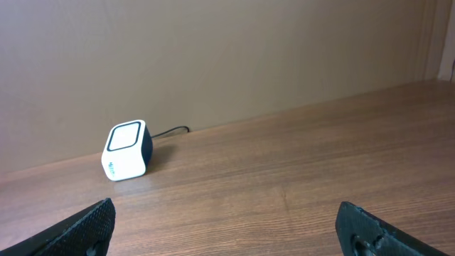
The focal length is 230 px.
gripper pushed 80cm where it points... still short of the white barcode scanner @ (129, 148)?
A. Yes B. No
B.

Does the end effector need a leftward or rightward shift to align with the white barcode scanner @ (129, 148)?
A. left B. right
A.

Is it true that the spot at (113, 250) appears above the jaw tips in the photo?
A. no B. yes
A.

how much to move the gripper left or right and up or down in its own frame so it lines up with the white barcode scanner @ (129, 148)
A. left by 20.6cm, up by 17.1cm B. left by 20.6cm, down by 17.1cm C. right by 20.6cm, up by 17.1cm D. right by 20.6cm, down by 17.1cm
B.

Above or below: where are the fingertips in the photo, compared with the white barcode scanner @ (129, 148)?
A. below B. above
A.

